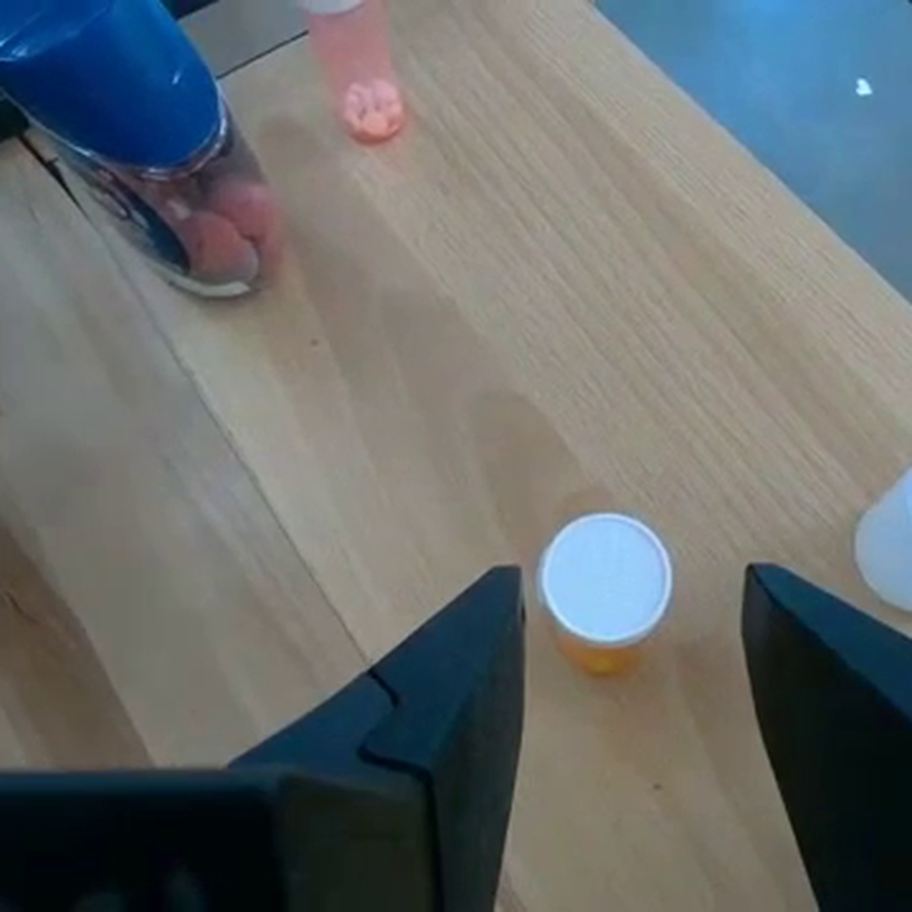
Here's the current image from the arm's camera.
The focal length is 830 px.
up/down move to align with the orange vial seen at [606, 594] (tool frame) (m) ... down by 0.027
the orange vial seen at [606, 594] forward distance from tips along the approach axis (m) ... 0.048
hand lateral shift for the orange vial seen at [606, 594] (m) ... left by 0.003
